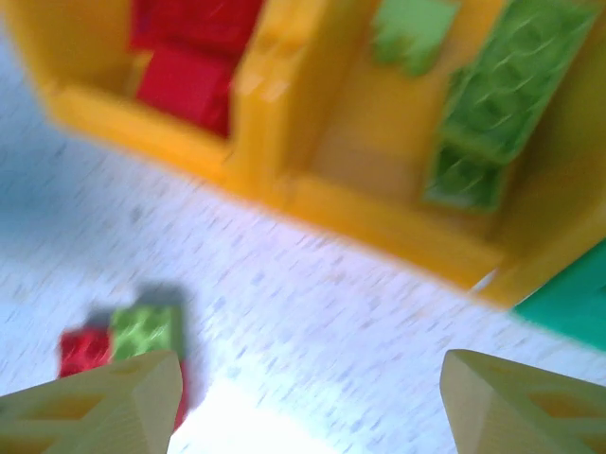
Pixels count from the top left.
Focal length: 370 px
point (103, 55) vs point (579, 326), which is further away point (103, 55)
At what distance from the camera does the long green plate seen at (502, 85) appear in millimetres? 147 mm, roughly.
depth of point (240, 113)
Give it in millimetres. The depth is 136 mm.
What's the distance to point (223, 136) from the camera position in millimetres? The camera is 182 mm from point (223, 136).
